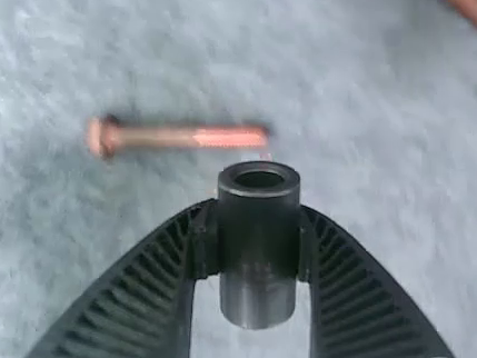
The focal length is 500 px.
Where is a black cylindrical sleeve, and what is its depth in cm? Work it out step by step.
Location: (257, 257)
Edges: (258, 161), (258, 328)
Span in pixels = 328 - 161 = 167 px
Actual span ≈ 4.3 cm
Depth = focal length * actual span / span in pixels = 500 * 4.3 / 167 = 12.9 cm
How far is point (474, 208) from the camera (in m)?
0.222
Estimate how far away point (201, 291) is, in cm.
24.1
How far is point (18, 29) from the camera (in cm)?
20.8
